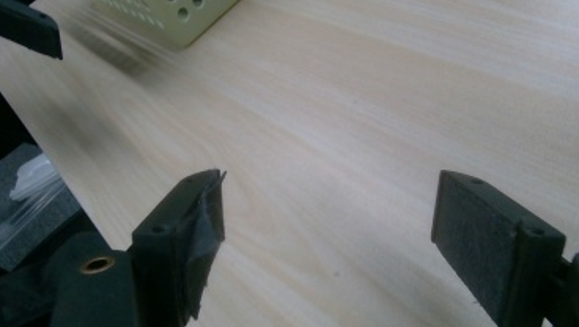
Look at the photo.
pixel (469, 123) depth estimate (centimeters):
15.9
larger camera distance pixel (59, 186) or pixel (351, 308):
pixel (59, 186)
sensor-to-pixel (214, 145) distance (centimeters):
20.3
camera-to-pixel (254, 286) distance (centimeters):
15.1
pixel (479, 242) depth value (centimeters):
7.9
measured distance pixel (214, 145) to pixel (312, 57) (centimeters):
8.2
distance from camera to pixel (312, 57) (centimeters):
21.6
